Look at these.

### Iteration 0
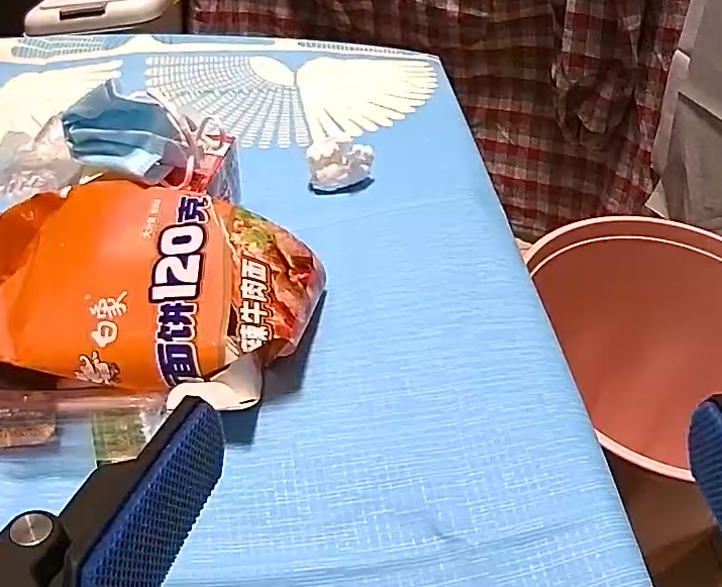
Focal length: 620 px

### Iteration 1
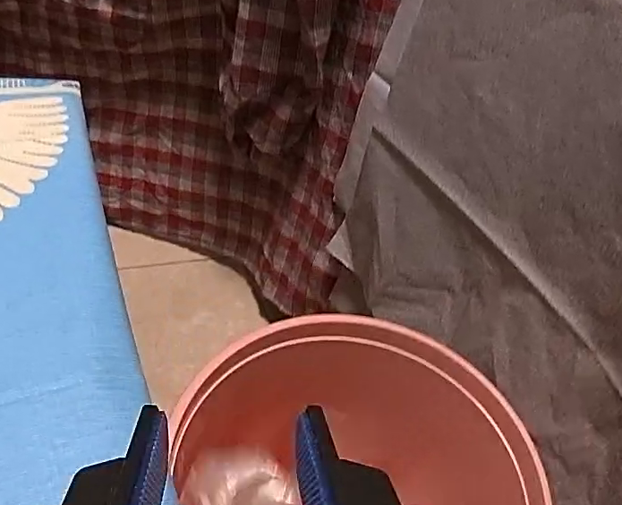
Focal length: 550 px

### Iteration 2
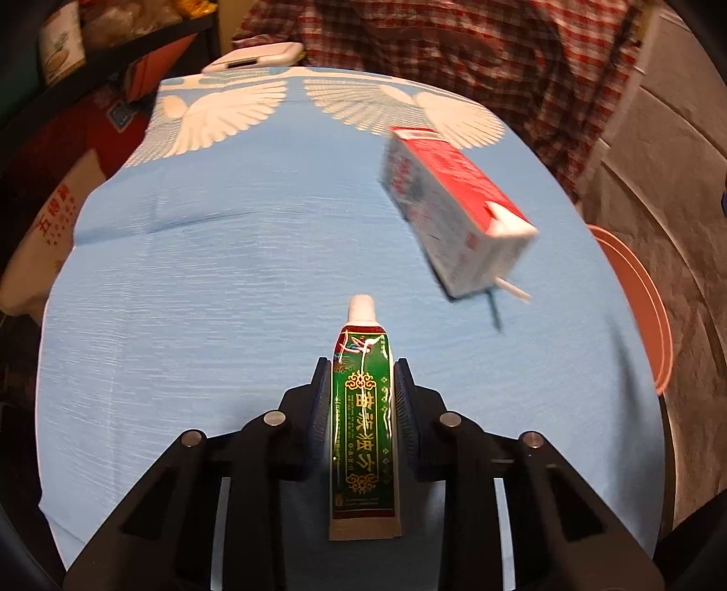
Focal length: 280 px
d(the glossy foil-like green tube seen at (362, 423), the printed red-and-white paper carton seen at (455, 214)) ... 10.5 cm
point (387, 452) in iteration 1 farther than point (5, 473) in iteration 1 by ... 23.9 cm
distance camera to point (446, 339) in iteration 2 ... 13.8 cm
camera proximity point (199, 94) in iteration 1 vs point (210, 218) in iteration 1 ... Point (199, 94) in iteration 1
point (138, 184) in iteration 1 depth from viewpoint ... 69.6 cm
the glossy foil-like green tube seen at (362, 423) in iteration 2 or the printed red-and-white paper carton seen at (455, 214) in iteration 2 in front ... The glossy foil-like green tube
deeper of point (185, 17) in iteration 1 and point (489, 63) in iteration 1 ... Point (185, 17) in iteration 1
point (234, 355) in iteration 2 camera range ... 12.3 cm
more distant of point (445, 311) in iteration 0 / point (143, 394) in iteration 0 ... Point (445, 311) in iteration 0
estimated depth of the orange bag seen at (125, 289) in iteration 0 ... 26.6 cm
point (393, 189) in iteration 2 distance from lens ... 18.8 cm
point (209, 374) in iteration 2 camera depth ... 11.6 cm
